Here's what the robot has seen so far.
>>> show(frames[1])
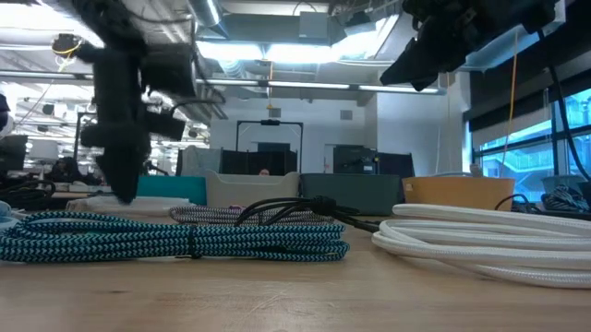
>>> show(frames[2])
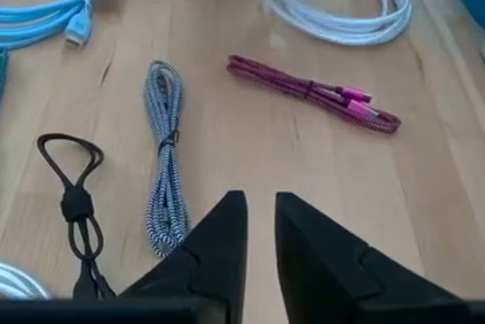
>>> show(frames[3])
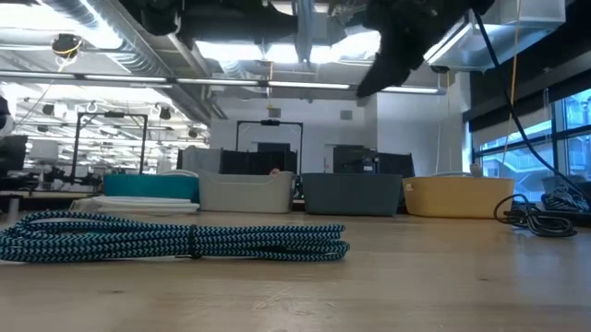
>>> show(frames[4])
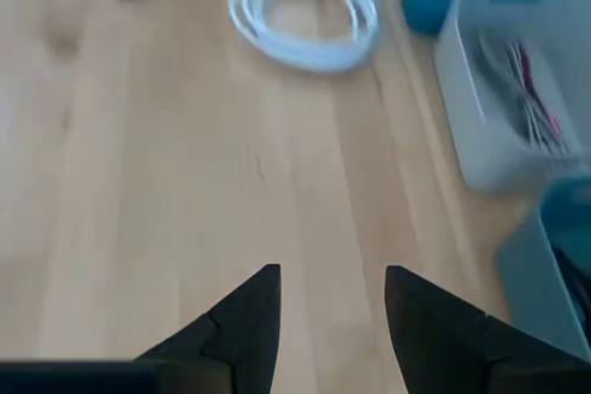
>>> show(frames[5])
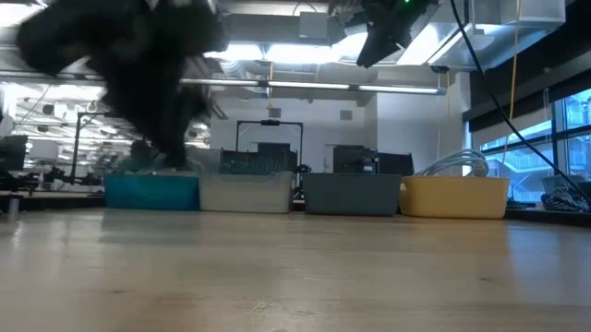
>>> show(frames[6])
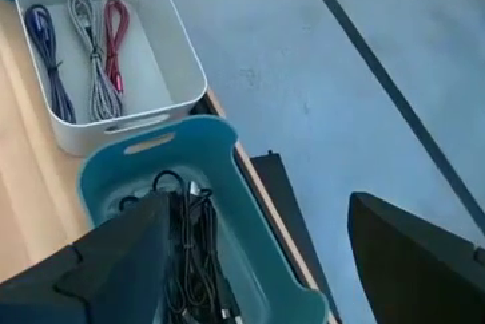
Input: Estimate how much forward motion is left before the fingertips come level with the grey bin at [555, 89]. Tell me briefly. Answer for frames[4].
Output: 318 mm forward.
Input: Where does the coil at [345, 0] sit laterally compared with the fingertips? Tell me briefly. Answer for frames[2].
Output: My estimate is 119 mm right.
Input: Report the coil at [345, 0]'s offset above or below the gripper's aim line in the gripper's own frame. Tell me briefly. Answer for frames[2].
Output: I'd say 28 mm up.
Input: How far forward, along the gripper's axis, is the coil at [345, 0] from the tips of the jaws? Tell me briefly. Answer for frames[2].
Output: About 387 mm along the axis.
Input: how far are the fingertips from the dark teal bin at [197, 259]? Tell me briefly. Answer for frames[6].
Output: roughly 293 mm
